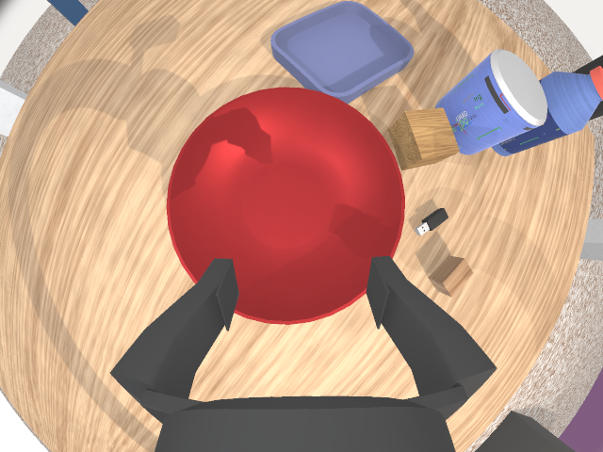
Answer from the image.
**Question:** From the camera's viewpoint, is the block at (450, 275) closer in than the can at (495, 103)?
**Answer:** no

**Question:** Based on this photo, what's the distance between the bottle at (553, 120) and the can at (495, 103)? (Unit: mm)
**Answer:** 82 mm

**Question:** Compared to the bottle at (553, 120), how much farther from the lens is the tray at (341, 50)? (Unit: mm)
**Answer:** 97 mm

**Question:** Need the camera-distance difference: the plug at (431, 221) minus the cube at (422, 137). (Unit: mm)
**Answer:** 31 mm

